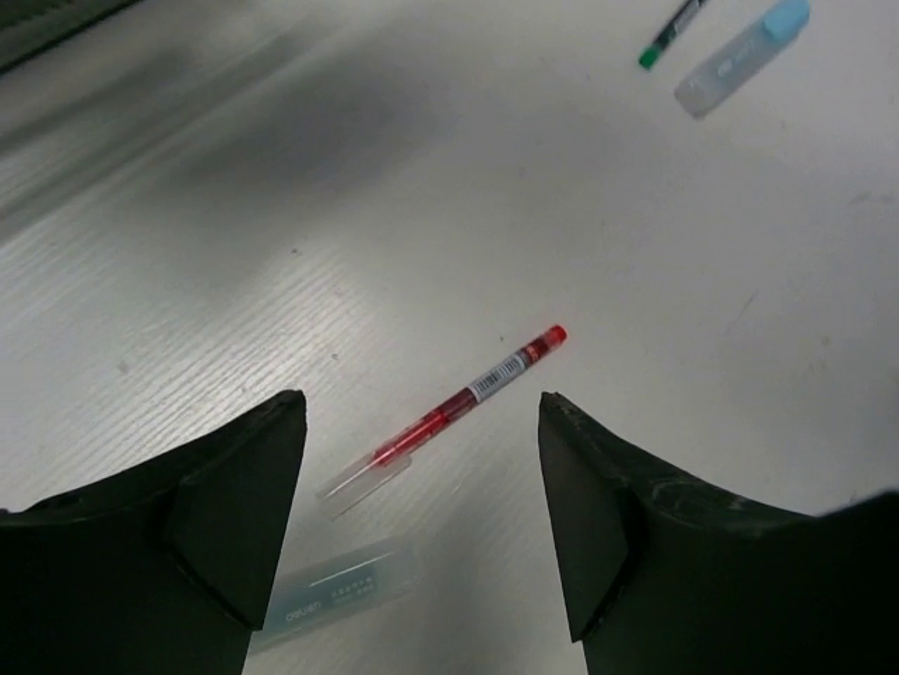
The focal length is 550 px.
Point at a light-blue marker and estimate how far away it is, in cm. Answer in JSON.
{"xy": [740, 58], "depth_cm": 33.9}
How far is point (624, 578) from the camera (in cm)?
7.9
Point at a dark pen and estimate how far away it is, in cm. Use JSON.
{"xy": [673, 31], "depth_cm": 33.8}
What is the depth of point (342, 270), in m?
0.26
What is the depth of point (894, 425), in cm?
31.4
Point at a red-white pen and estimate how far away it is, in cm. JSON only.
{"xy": [478, 395], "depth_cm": 25.9}
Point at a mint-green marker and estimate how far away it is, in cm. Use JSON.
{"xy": [330, 582], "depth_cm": 23.3}
